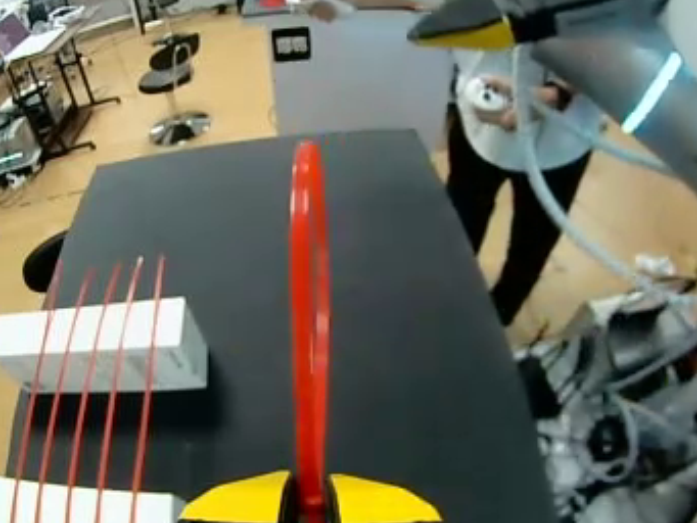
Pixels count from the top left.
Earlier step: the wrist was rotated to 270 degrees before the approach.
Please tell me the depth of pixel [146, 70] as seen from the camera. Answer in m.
3.07 m

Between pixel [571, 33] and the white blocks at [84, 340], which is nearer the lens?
pixel [571, 33]

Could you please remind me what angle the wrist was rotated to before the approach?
The wrist was rotated to 270 degrees.

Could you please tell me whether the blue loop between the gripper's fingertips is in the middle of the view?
It's in the middle, but it's red.

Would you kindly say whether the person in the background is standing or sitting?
The person is standing.

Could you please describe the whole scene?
A gripper with yellow fingertips holds a thin loop above a dark tabletop, with white blocks and several thin strands at the left. Another robot arm reaches in at the upper right, near a person holding a white object. Behind the table are a light wooden floor, a stool and a desk.

